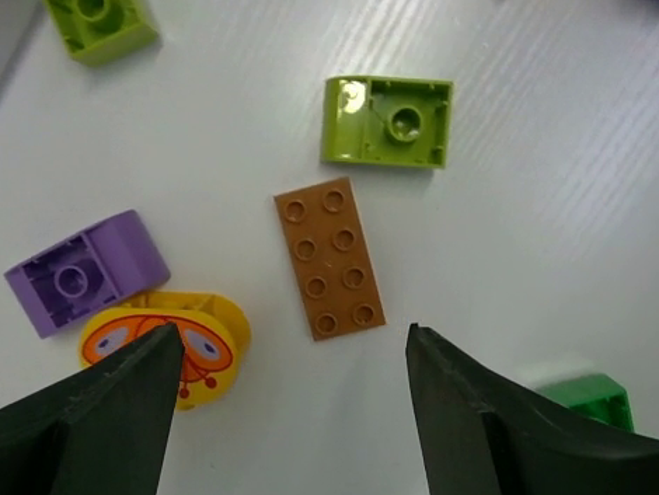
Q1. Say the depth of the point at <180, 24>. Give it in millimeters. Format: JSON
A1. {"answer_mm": 224}

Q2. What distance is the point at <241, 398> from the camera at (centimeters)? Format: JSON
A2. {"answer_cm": 24.3}

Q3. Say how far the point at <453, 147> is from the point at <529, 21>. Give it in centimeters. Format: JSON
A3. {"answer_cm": 5.6}

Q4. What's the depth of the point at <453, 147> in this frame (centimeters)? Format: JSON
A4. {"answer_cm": 22.7}

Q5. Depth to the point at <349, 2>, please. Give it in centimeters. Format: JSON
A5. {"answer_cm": 22.1}

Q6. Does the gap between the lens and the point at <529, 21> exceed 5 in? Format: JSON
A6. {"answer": true}

